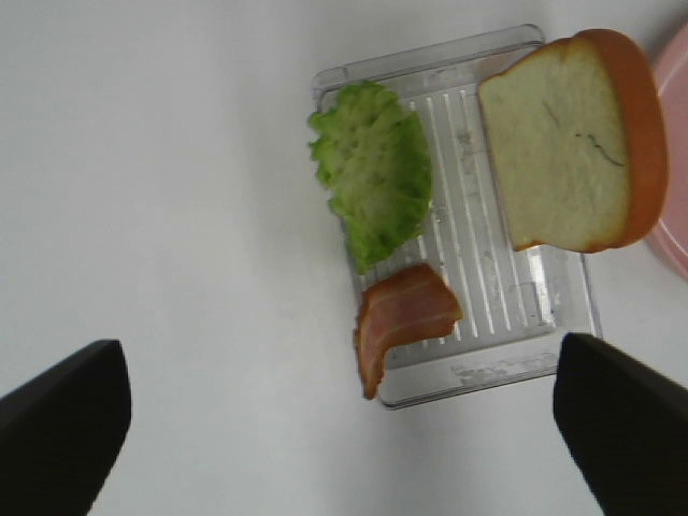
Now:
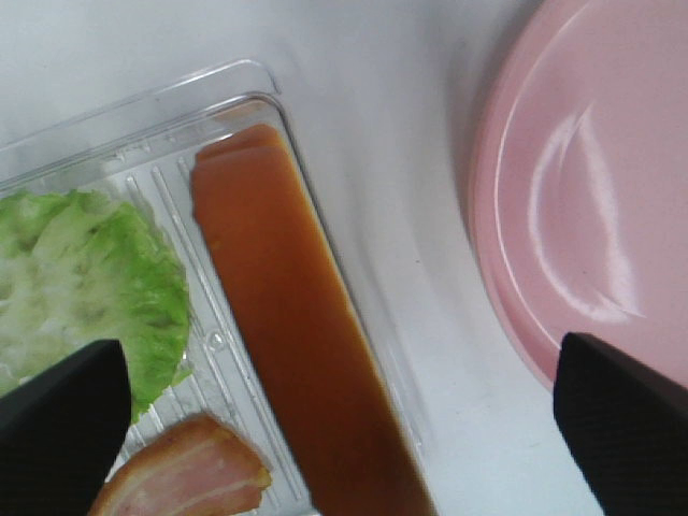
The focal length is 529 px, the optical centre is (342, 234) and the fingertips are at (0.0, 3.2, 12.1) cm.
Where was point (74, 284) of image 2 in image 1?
[377, 156]
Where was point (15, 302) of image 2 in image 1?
[355, 153]
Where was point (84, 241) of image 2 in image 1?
[390, 129]
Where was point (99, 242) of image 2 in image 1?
[396, 133]
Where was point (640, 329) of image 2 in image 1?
out of view
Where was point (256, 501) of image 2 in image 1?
[449, 329]
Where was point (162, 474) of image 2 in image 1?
[391, 300]
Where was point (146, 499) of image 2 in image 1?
[380, 315]
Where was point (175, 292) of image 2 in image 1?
[425, 177]
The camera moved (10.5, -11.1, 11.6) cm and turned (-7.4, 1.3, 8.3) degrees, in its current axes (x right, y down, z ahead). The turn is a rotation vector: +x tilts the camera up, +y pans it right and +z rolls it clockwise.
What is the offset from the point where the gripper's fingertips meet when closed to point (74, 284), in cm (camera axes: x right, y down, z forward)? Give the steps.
Same point in image 1: (377, 156)
Lens distortion: small
Corrected for the turn = (377, 156) rotated by (7.4, -1.3, -8.3) degrees = (349, 81)
Disparity in x = 349 − 74 = 275 px
Pixels from centre = 349 − 342 = 7 px
Depth = (focal length × move right − pixels from centre × move ahead) / disparity = (529 × 10.5 − 7 × 11.6) / 275 = (5554.5 − 81.2) / 275 = 5473.3 / 275 = 19.9 cm
Right of the camera ≈ -9.9 cm
Down from the camera ≈ 1.9 cm
Offset = (right, down, depth) − fingertips = (-9.9, 1.9, 19.9) − (0.0, 3.2, 12.1) = (-9.9, -1.3, 7.8) cm
Is that point where the fingertips would close? no
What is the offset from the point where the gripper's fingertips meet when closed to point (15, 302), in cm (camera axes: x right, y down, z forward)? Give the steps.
Same point in image 1: (355, 153)
Lens distortion: small
Corrected for the turn = (355, 153) rotated by (7.4, -1.3, -8.3) degrees = (326, 81)
Disparity in x = 326 − 15 = 311 px
Pixels from centre = 326 − 342 = -16 px
Depth = (focal length × move right − pixels from centre × move ahead) / disparity = (529 × 10.5 − (-16) × 11.6) / 311 = (5554.5 − (-185.6)) / 311 = 5740.1 / 311 = 18.5 cm
Right of the camera = (x − centre x) × depth / focal length = (15 − 342) × 18.5 / 529 = -11.4 cm
Down from the camera = (y − centre y) × depth / focal length = (302 − 234) × 18.5 / 529 = 2.4 cm
Offset = (right, down, depth) − fingertips = (-11.4, 2.4, 18.5) − (0.0, 3.2, 12.1) = (-11.4, -0.8, 6.4) cm
Is that point where the fingertips would close? no
